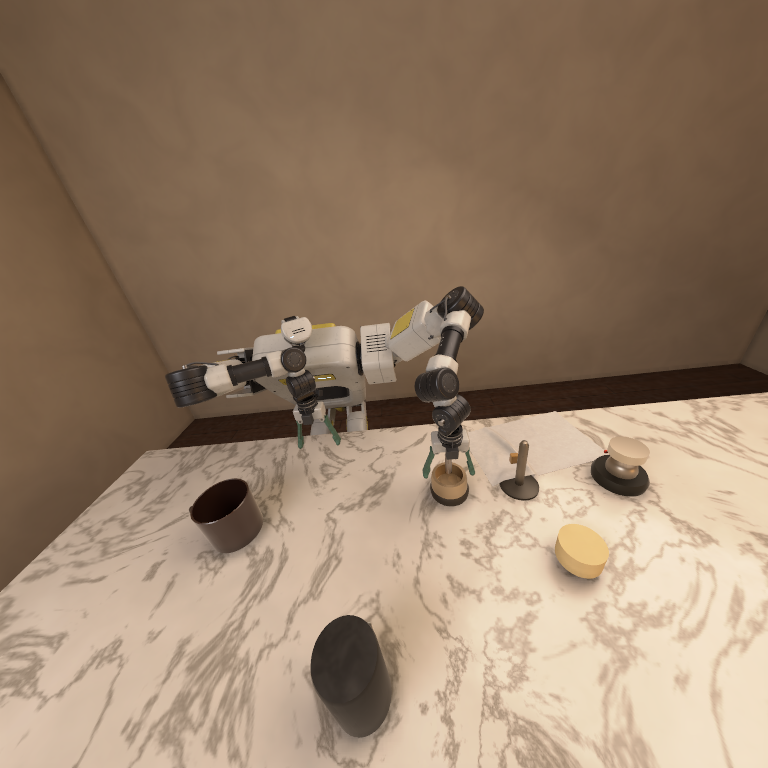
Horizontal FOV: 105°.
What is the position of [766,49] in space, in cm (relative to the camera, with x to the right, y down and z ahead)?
(216.9, -189.7, 165.5)

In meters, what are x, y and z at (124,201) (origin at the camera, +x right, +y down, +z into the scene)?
(-1.848, -1.300, 2.079)

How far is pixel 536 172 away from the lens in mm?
1954

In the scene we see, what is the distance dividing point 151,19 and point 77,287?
65.51 inches

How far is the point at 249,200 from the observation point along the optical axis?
81.19 inches

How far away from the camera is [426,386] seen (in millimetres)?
697

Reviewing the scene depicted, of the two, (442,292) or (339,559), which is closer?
(339,559)

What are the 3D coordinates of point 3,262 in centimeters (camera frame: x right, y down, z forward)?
(-219.0, -69.9, 168.0)

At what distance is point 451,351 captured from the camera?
0.745 metres

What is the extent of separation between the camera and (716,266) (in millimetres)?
2223

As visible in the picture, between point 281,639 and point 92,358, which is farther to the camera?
point 92,358

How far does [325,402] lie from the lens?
144.7cm

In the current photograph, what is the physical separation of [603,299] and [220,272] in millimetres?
3073

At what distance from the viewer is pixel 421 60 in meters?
1.701

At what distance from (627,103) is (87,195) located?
3.610 meters

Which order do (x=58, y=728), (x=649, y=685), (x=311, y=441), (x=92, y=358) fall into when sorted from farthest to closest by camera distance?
(x=92, y=358) → (x=311, y=441) → (x=58, y=728) → (x=649, y=685)

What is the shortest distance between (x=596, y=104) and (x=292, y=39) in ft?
6.044

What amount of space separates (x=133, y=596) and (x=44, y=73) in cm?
296.0

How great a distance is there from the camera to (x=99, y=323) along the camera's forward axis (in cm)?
217.8

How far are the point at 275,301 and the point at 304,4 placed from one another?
1.683 m

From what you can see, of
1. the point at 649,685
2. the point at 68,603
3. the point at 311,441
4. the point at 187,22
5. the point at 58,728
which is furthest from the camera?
the point at 187,22

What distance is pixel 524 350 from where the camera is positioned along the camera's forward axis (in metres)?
2.591
